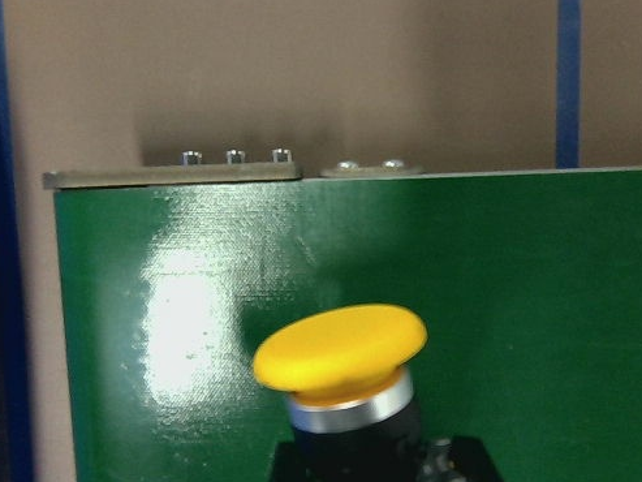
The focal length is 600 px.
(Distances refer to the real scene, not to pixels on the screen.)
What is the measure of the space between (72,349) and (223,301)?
5.1cm

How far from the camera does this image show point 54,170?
0.258 m

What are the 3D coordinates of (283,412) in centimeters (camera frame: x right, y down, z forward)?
(-1.2, 5.5, 19.4)

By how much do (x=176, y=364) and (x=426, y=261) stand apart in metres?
0.086

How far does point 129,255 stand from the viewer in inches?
7.52

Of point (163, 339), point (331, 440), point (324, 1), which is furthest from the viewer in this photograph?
point (324, 1)

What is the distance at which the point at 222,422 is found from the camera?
7.65 inches

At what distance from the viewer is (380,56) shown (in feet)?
0.837

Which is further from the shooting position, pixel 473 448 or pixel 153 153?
pixel 153 153

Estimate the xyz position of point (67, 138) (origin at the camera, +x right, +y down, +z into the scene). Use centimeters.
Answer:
(-10.6, -4.3, 25.7)

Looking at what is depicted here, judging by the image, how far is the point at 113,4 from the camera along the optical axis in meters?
0.254

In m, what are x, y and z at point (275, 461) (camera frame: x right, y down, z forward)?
(-0.011, 0.052, 0.142)

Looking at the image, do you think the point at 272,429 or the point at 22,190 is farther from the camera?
the point at 22,190

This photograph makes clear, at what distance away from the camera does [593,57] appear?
25.5 centimetres

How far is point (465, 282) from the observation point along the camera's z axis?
0.191 meters

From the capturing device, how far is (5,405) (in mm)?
265

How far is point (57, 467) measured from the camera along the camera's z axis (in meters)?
0.267

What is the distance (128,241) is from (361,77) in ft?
0.401

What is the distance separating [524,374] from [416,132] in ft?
0.370

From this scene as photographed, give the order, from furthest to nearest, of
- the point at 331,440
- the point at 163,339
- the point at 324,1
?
1. the point at 324,1
2. the point at 163,339
3. the point at 331,440

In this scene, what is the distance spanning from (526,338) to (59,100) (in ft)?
0.679

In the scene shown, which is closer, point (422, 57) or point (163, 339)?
point (163, 339)
